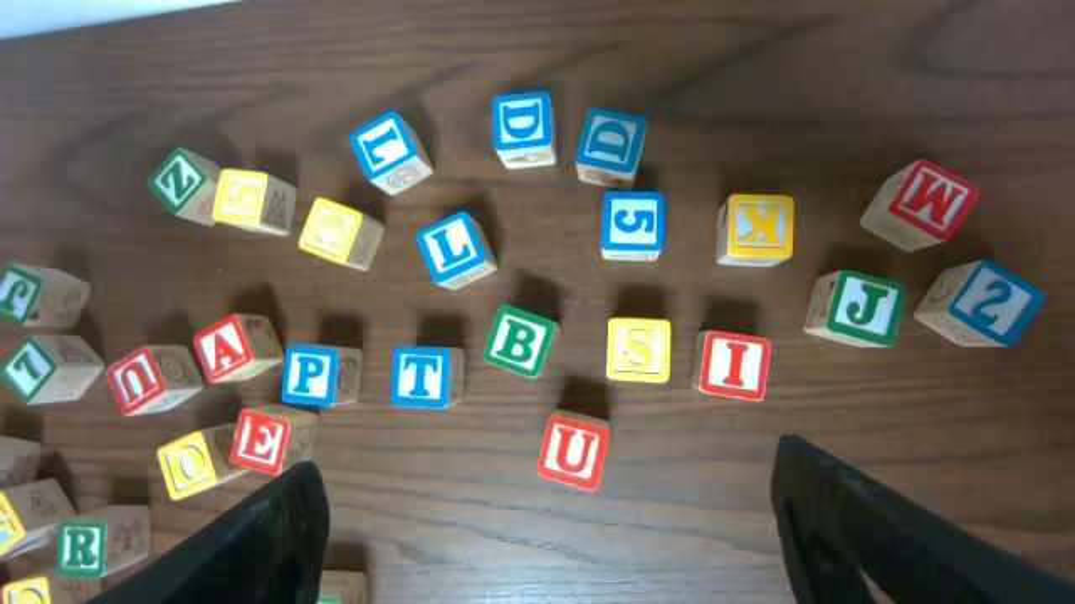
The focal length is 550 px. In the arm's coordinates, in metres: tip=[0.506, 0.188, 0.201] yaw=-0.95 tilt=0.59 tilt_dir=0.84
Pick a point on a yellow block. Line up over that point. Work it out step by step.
Yellow block: pixel (640, 336)
Going straight down, the gripper lands at: (586, 423)
Error right in the image ≈ 0.027 m
Error up in the image ≈ 0.042 m
Image right, in the arm's axes = (cos(yaw), sin(yaw)) = (cos(-0.95), sin(-0.95)) = (0.582, -0.813)
Image up, in the arm's axes = (-sin(yaw), cos(yaw)) = (0.813, 0.582)
Move = error right × image right + error up × image up = 0.027 × (0.582, -0.813) + 0.042 × (0.813, 0.582) = (0.050, 0.002) m
Goal = tip + move = (0.506, 0.188) + (0.050, 0.002) = (0.556, 0.190) m
Length of the move = √(0.050² + 0.002²) = 0.050 m
Lined up already (within 0.02 m)? 0.050 ≥ 0.02, so no
